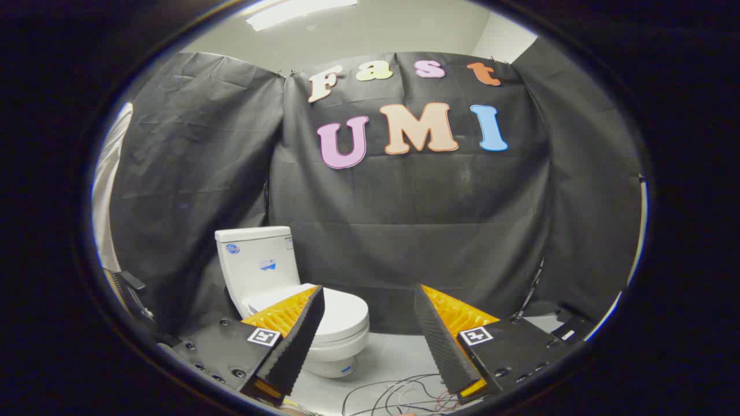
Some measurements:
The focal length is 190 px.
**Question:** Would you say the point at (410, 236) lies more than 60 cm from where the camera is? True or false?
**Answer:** true

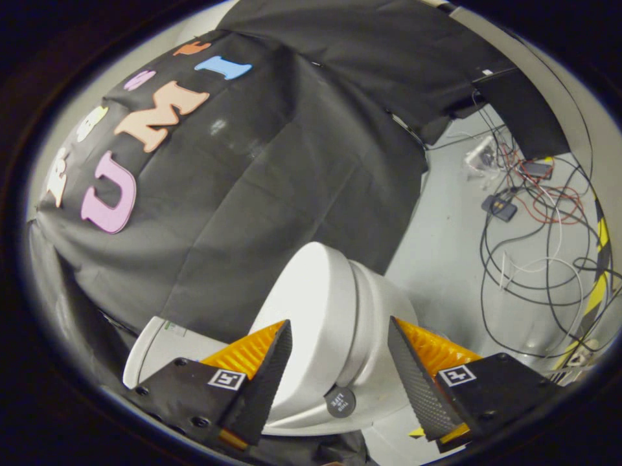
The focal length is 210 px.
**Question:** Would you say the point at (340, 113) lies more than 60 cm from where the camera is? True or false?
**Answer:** true

